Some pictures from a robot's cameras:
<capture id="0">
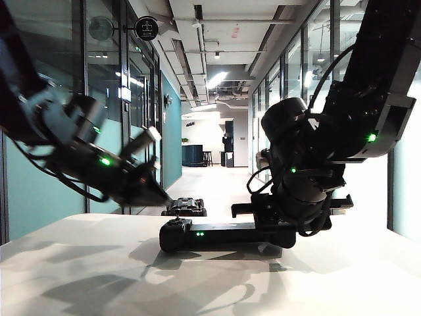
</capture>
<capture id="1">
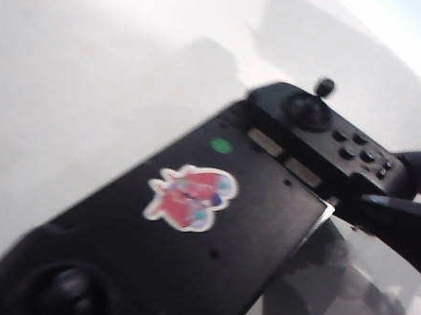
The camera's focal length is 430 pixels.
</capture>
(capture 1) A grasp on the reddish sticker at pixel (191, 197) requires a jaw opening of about 37 millimeters.
